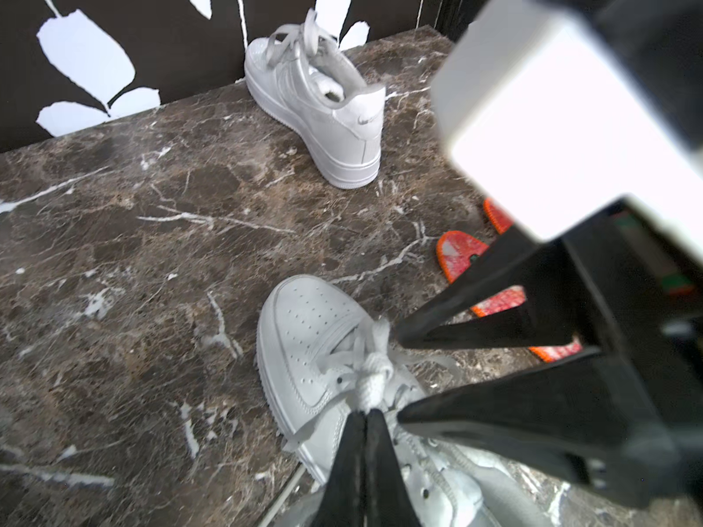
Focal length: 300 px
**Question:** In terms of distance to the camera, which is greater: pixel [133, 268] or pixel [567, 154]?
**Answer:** pixel [133, 268]

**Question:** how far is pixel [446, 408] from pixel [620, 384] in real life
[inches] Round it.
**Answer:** 2in

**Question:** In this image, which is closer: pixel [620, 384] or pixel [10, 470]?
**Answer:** pixel [620, 384]

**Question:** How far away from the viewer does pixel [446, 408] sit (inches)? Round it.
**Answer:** 4in

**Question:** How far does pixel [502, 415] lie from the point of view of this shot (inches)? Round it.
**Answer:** 3in

